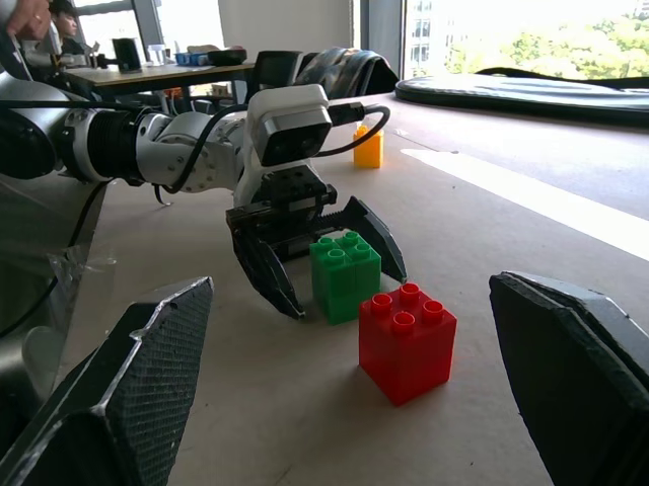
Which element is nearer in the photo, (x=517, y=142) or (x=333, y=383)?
(x=333, y=383)

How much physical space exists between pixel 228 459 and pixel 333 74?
0.993 metres

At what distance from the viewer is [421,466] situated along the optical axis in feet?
0.485

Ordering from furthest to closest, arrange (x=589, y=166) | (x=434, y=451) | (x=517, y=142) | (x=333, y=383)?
(x=517, y=142) → (x=589, y=166) → (x=333, y=383) → (x=434, y=451)

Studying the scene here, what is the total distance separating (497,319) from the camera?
9.5cm

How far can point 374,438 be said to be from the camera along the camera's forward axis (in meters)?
0.159

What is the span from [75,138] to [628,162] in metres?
0.511

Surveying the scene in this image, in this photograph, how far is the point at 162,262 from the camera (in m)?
0.299

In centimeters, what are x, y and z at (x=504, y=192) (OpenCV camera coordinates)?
(16.5, -4.4, 35.5)

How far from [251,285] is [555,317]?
20.9 cm

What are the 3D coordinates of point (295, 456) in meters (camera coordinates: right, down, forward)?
(-0.009, 0.084, 0.156)

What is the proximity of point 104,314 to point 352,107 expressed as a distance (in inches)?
8.01

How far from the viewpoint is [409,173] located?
1.374ft

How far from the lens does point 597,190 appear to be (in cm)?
34.3

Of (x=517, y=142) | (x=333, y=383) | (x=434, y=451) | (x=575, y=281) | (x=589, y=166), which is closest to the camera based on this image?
(x=434, y=451)

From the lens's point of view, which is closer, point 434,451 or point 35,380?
point 434,451

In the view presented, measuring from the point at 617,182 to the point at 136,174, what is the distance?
422 mm

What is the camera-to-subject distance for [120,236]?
345 mm

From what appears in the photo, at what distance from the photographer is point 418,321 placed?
16.7cm

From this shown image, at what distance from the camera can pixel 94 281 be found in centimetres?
28.1

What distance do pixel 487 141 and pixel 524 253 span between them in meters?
0.280

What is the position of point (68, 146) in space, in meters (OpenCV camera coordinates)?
(-0.204, -0.078, 0.323)

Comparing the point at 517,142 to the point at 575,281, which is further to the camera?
the point at 517,142
